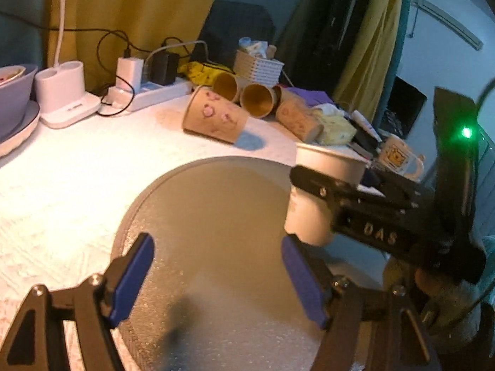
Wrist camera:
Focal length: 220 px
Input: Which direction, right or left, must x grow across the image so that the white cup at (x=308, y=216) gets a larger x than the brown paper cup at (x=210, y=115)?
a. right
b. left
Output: a.
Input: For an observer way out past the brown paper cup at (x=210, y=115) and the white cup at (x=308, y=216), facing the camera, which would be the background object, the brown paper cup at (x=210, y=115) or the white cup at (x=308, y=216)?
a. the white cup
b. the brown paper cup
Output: a.
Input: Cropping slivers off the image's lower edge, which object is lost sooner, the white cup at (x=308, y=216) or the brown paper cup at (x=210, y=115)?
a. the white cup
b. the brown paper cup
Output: a.
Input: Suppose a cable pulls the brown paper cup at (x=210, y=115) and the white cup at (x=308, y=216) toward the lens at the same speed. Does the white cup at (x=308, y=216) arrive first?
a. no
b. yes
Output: b.
